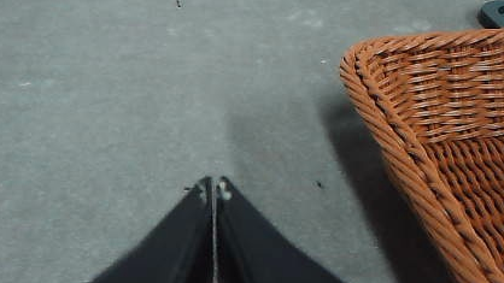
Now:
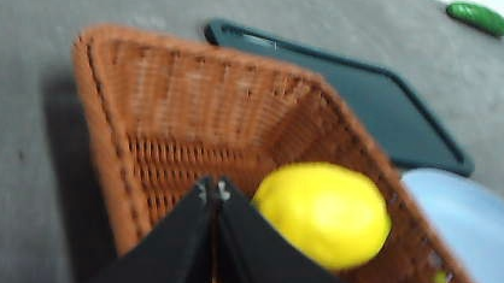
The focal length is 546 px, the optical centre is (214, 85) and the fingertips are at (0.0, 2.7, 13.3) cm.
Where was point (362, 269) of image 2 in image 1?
out of view
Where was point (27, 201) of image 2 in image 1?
[337, 228]
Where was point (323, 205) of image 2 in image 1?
out of view
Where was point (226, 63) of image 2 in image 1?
out of view
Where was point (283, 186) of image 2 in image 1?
out of view
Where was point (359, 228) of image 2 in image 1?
out of view
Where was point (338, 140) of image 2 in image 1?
out of view
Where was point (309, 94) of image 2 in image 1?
out of view
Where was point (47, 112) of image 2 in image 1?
[334, 139]
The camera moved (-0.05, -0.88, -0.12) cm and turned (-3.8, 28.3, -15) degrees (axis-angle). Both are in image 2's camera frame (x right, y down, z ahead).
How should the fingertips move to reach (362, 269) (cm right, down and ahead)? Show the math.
Match in image 1: out of view, so can't triangulate
Depth: about 33.0 cm
Right of the camera = (x - centre x) * depth / focal length = (362 - 214) * 33.0 / 546 = 8.9 cm
Down from the camera = (y - centre y) * depth / focal length = (269 - 85) * 33.0 / 546 = 11.1 cm
From the fingertips = (right, down, depth) - fingertips = (8.9, 11.1, 33.0) - (0.0, 2.7, 13.3) = (8.9, 8.4, 19.7) cm
Between the fingers? no
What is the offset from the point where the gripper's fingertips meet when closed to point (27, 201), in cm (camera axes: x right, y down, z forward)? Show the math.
Match in image 1: (337, 228)
Lens distortion: small
Without the rotation = (337, 228) rotated by (3.8, -28.3, 15) degrees = (27, 184)
Parallax in y = 184 - 201 = -17 px
Pixels from centre = 184 - 85 = 99 px
Depth = (focal length * move down - pixels from centre * move ahead) / parallax = (546 * (-0.88) - 99 * (-0.12)) / (-17) = (-480.48 - (-11.88)) / (-17) = -468.6 / (-17) = 27.6 cm
Right of the camera = (x - centre x) * depth / focal length = (27 - 214) * 27.6 / 546 = -9.5 cm
Down from the camera = (y - centre y) * depth / focal length = (201 - 85) * 27.6 / 546 = 5.9 cm
From the fingertips = (right, down, depth) - fingertips = (-9.5, 5.9, 27.6) - (0.0, 2.7, 13.3) = (-9.5, 3.2, 14.3) cm
Between the fingers? no
